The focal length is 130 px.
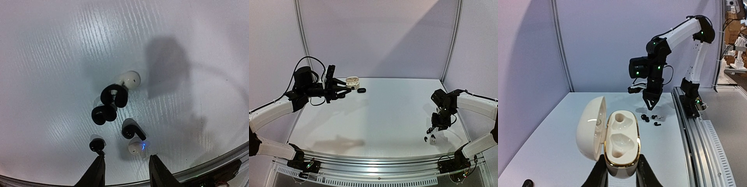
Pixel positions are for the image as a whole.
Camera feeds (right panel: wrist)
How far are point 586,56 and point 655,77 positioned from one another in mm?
528

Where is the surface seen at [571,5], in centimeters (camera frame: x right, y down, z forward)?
(-31.1, -53.9, 67.1)

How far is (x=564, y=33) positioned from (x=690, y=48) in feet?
2.653

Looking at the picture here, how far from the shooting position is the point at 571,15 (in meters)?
0.704

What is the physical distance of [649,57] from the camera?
1.493 feet

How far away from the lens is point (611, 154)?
7.3 cm

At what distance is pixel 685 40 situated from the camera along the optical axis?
67.8 cm

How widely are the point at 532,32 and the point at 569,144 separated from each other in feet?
1.953

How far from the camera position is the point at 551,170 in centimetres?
37.9

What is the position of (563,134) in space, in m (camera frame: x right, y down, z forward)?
(-0.265, 0.195, 0.549)

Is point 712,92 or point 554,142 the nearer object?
point 554,142

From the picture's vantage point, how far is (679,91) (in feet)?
2.587

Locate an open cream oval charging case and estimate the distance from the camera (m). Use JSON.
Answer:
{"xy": [621, 142], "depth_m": 0.082}

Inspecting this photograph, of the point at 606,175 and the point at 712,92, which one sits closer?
the point at 606,175

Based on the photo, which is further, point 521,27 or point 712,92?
point 712,92

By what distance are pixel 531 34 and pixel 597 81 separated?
1.732 feet

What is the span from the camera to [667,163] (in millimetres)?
382

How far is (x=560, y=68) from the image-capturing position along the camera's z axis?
831mm
